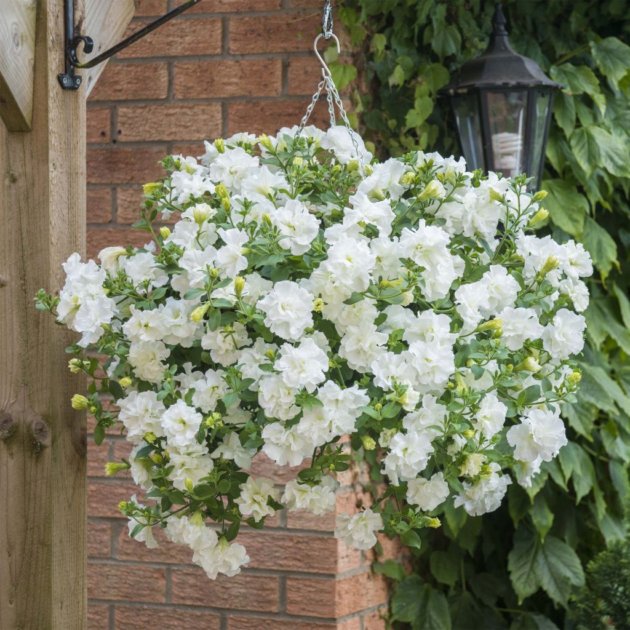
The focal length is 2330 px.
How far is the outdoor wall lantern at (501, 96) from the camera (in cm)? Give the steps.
Edge pixels: (501, 9), (468, 167)
Real size ≈ 30.3 cm
Apparent size = √((501 − 468)² + (167 − 9)²) = 161 px
Depth = focal length × real size / apparent size = 2330 × 30.3 / 161 = 438.5 cm
